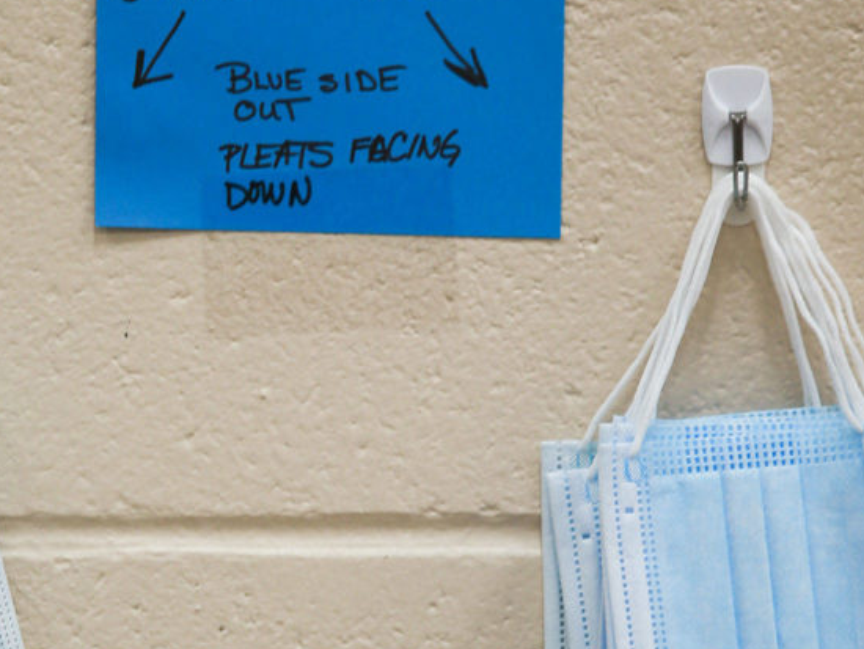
Q: I'm curious how long the metal hook prong at (740, 162) is. Measure in mm. Format: JSON
A: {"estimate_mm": 29}
